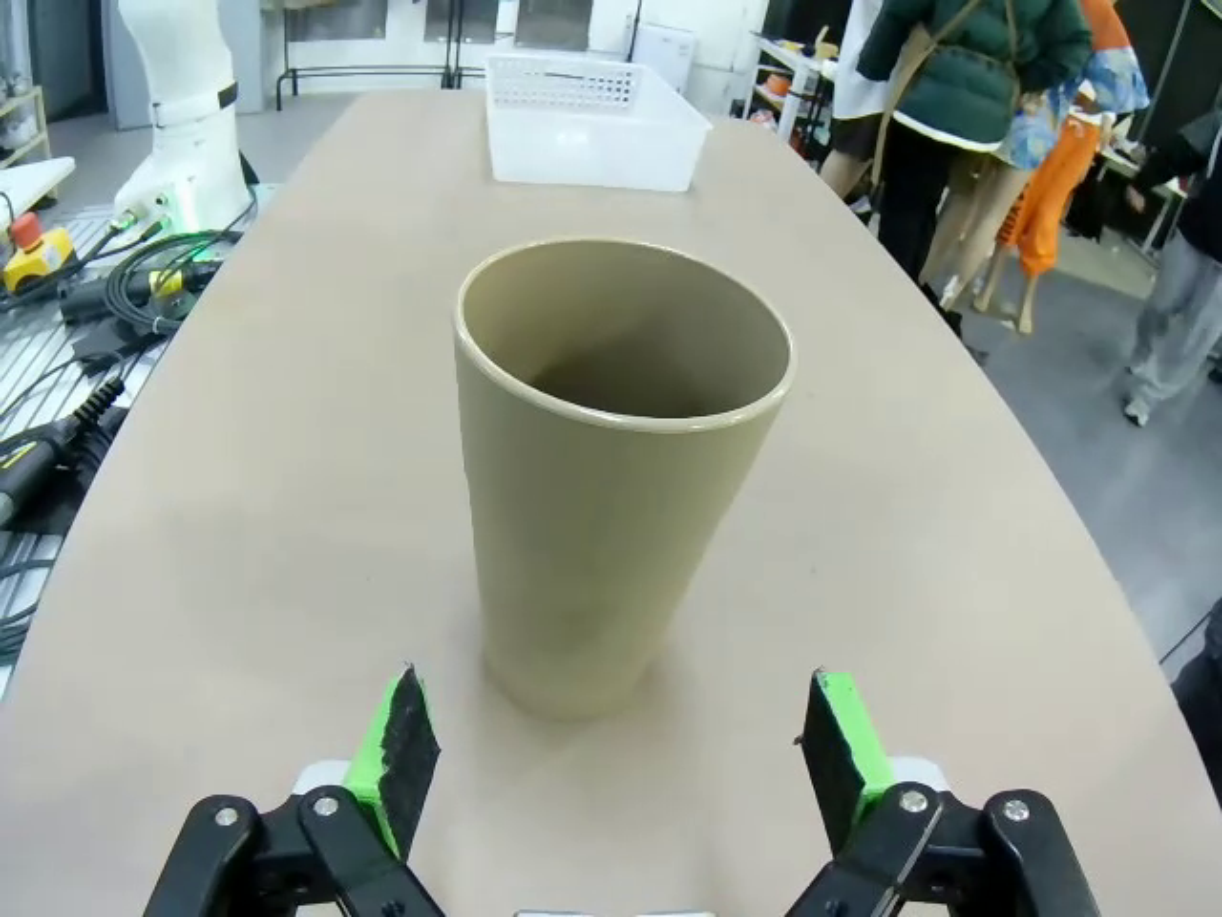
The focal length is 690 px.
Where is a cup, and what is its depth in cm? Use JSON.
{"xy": [621, 478], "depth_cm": 15.0}
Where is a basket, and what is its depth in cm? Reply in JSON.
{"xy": [585, 127], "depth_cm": 57.1}
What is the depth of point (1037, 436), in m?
2.00
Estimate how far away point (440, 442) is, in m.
0.35
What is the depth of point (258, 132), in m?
2.86
